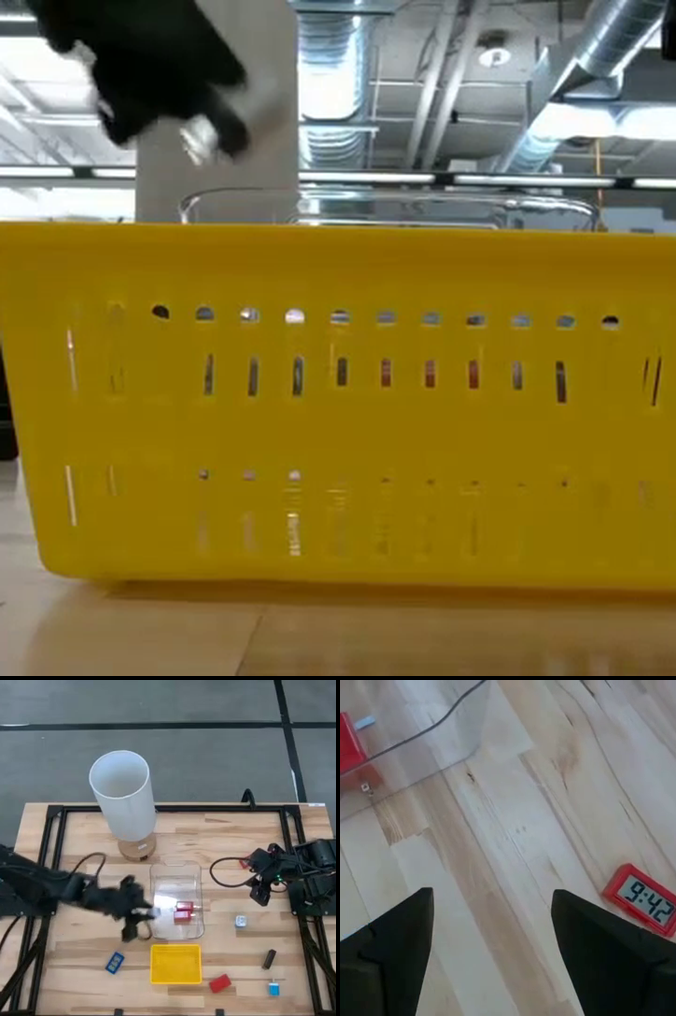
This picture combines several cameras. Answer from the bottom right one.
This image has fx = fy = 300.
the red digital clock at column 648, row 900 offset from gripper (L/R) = right 150 millimetres
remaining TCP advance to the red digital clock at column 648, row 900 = 136 millimetres
